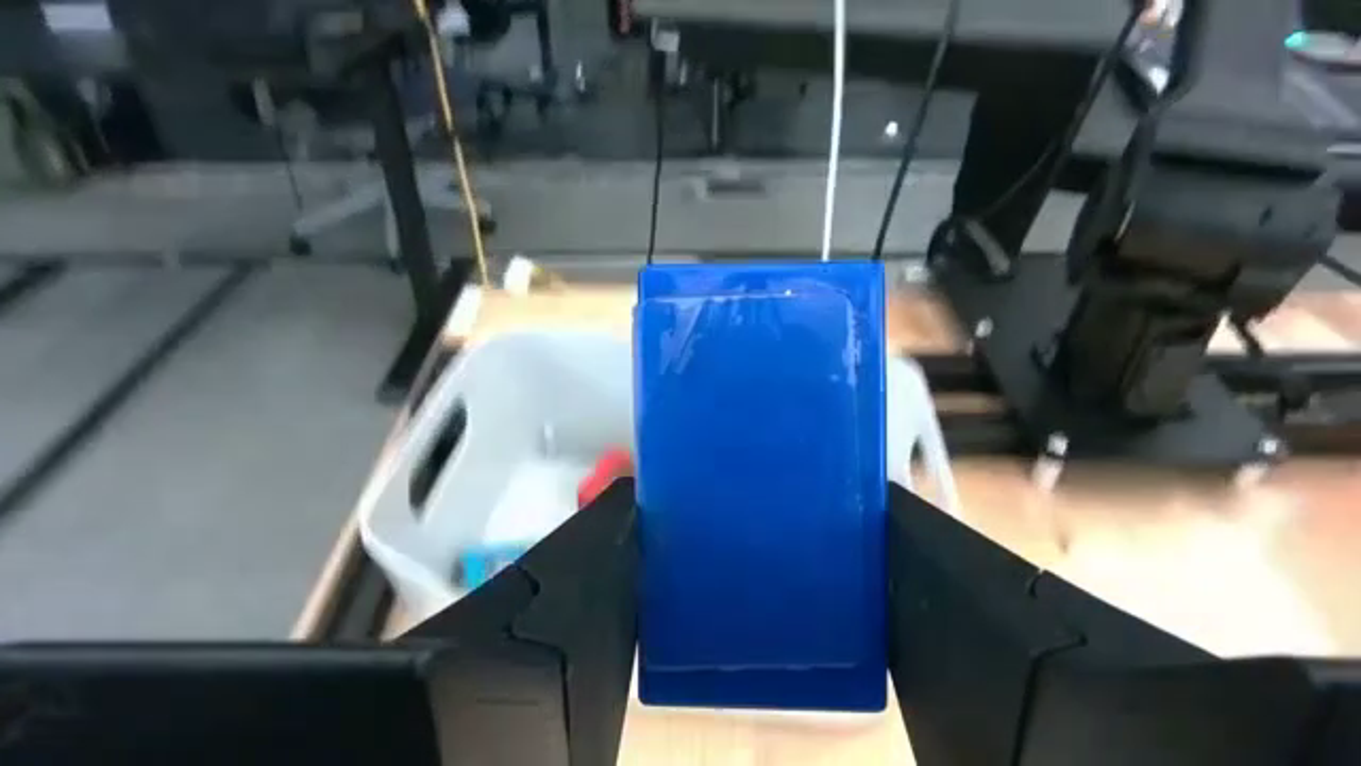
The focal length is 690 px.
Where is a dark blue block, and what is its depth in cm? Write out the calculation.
Position in the image: (758, 337)
Edges: (758, 267), (763, 705)
Size in pixels = sqrt((763 - 758)**2 + (705 - 267)**2) = 438 px
Real size ~ 6.0 cm
Depth = focal length * real size / size in pixels = 690 * 6.0 / 438 = 9.5 cm
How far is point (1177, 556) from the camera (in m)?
0.312
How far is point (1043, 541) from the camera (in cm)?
31.8
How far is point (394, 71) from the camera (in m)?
1.593
